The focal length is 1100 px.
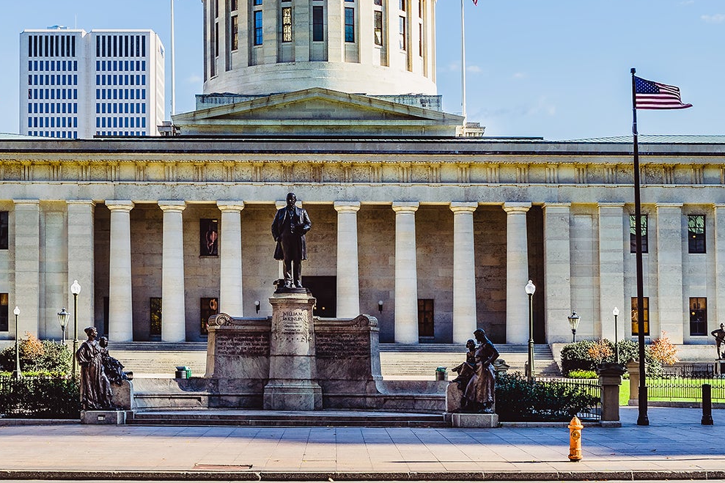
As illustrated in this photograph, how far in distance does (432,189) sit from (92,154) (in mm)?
18940

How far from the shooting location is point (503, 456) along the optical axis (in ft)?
71.5

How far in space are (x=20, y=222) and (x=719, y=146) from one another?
39167mm

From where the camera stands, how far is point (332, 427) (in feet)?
91.3

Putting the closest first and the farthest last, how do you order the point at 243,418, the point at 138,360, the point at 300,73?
the point at 243,418
the point at 138,360
the point at 300,73

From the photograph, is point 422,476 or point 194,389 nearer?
point 422,476

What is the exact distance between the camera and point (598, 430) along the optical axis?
90.5 feet

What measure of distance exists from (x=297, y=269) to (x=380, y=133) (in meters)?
39.1

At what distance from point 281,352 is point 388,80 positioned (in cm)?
4706

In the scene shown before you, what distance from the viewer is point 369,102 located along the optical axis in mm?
70059

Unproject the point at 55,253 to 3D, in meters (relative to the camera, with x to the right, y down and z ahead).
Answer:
(-17.14, 0.70, 60.99)

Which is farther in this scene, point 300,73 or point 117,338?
point 300,73

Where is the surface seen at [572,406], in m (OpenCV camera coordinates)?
(5.52, 4.33, 29.48)

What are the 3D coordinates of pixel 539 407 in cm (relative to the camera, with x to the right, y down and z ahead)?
(464, 433, 2933)

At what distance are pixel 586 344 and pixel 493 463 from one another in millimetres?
37305

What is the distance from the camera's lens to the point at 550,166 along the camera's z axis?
62.0m

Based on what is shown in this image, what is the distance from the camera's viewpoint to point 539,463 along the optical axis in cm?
2071

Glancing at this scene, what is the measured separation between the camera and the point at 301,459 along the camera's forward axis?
836 inches

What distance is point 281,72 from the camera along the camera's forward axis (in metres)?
73.5

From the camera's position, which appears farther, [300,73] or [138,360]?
[300,73]

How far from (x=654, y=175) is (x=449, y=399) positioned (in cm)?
3722

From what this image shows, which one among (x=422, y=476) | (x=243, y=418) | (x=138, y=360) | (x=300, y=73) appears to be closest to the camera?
(x=422, y=476)

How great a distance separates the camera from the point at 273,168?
201ft
